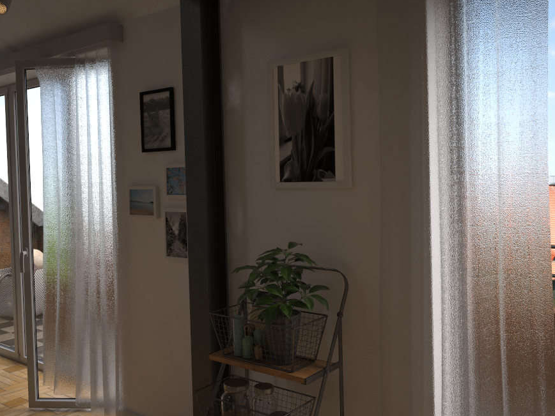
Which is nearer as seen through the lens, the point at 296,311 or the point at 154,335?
the point at 296,311

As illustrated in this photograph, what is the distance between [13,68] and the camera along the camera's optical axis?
396cm

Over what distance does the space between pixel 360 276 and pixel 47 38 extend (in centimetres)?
262

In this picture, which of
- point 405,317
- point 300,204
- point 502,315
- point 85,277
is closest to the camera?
point 502,315

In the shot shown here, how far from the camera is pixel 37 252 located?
362cm

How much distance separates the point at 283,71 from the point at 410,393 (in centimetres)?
143

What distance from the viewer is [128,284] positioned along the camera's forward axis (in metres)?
3.29

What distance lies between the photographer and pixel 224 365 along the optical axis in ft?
8.21

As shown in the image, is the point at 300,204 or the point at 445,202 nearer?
the point at 445,202

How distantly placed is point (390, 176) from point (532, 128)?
1.71 ft

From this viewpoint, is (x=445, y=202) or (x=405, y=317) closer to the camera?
(x=445, y=202)

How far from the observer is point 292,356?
2148 mm

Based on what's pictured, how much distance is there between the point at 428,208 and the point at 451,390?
0.65m

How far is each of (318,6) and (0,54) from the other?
2722mm

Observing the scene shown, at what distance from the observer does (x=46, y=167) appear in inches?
138

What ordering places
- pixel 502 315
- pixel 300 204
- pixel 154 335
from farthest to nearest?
pixel 154 335
pixel 300 204
pixel 502 315

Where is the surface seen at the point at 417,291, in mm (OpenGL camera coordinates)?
(521, -311, -2136)

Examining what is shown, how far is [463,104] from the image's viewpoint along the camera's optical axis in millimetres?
2042

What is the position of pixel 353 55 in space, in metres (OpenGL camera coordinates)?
(0.31, 0.63, -2.31)

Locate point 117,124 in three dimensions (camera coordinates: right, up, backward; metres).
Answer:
(-0.93, 0.48, -3.23)

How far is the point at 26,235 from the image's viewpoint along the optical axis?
3581mm

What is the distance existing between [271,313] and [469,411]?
775mm

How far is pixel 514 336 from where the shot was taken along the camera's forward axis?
1.93 m
